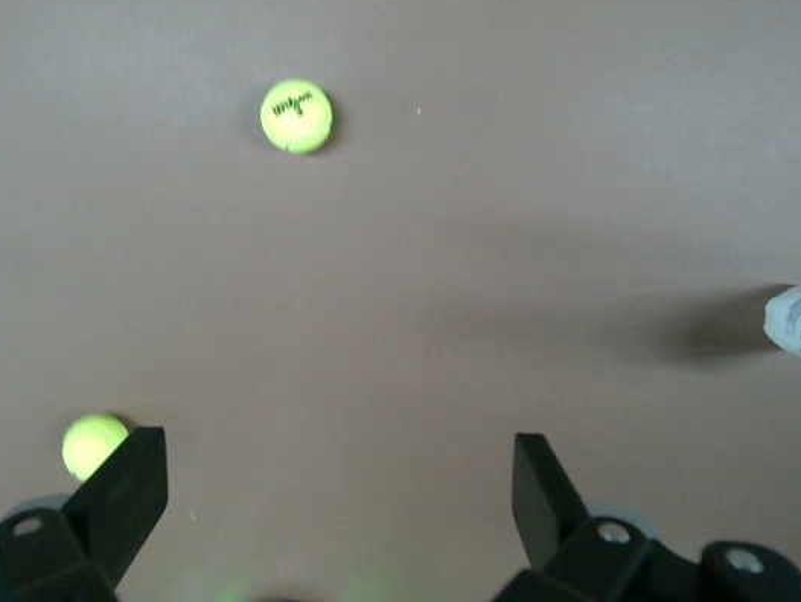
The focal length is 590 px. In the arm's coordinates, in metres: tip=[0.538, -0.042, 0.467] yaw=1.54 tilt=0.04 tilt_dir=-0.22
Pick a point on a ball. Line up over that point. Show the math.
Ball: at (297, 110)
Going straight down, the gripper lands at: (371, 244)
Gap right in the image ≈ -0.064 m
Gap up in the image ≈ 0.136 m
Image right, in the arm's axes = (cos(yaw), sin(yaw)) = (cos(1.54), sin(1.54)) = (0.031, 1.000)
Image up, in the arm's axes = (-sin(yaw), cos(yaw)) = (-1.000, 0.031)
Move = gap right · image right + gap up · image up = -0.064 · (0.031, 1.000) + 0.136 · (-1.000, 0.031) = (-0.138, -0.060) m
Goal = tip + move = (0.538, -0.042) + (-0.138, -0.060) = (0.400, -0.102) m
Length of the move = √((-0.138)² + (-0.060)²) = 0.150 m
Lined up before moving (within 0.02 m)? 0.150 ≥ 0.02, so no
